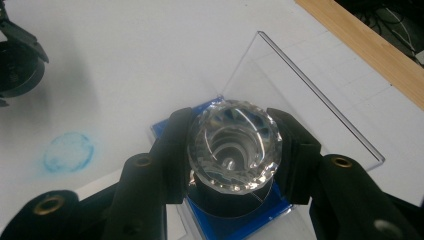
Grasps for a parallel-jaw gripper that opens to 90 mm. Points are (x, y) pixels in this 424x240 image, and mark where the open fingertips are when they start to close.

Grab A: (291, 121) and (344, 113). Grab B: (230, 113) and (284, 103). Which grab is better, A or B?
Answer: A

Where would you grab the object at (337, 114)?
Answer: [[297, 93], [340, 143]]

